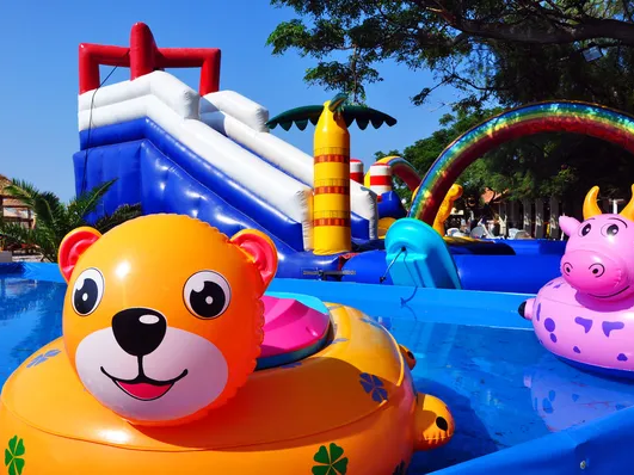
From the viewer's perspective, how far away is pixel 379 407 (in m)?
1.57

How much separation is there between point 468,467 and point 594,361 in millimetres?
1965

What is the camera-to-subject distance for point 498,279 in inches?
196

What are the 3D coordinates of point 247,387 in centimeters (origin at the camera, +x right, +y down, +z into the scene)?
(-18, 40, 148)

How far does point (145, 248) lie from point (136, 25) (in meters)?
8.69

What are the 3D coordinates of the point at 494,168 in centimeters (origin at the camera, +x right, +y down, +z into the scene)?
(448, -173, 1410)

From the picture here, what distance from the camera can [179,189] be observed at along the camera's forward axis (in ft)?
25.2

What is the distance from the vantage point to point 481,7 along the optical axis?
19.8 ft

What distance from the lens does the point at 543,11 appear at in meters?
6.10

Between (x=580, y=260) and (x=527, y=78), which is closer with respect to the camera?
(x=580, y=260)

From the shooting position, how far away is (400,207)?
12139 mm

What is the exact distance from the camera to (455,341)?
3.92 m

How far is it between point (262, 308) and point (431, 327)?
3.21m

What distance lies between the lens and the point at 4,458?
4.87ft

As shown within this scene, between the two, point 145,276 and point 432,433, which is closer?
point 145,276

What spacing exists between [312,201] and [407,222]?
6.25 feet

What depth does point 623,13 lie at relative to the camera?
8472mm

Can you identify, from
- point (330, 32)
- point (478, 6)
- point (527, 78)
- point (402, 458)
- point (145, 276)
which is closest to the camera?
point (145, 276)

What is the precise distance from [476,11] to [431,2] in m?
0.50

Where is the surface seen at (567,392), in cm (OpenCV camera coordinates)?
(126, 77, 281)

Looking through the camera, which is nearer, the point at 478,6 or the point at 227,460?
the point at 227,460

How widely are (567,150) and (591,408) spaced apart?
12.3 m

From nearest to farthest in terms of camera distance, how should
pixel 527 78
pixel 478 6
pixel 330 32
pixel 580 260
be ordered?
pixel 580 260, pixel 478 6, pixel 330 32, pixel 527 78
